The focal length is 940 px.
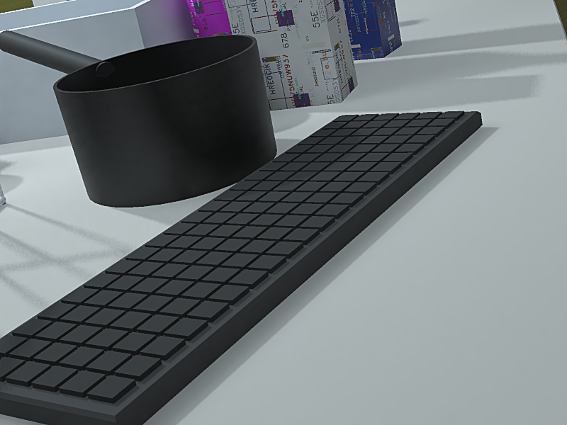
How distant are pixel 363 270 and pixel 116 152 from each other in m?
0.262

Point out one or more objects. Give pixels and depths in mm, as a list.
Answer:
- keyboard [215, 273]: 534 mm

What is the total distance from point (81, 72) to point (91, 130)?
113mm

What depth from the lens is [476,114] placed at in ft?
2.412

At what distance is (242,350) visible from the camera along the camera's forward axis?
1.566 feet

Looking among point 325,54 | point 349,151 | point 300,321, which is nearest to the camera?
point 300,321

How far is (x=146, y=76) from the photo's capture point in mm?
853

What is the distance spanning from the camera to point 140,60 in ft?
2.782

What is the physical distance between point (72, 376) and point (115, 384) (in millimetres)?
32

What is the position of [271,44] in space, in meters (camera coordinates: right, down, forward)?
(-0.012, -0.162, 0.906)

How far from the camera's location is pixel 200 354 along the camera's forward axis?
0.460 metres

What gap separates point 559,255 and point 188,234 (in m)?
0.231

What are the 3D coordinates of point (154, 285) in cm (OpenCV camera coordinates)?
(-7.3, 4.1, 53.6)

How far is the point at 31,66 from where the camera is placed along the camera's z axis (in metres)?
0.996

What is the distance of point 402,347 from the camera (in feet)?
1.469

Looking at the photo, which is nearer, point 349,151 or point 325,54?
point 349,151

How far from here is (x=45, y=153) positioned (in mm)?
961

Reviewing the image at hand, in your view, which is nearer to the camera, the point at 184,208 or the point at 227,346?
the point at 227,346
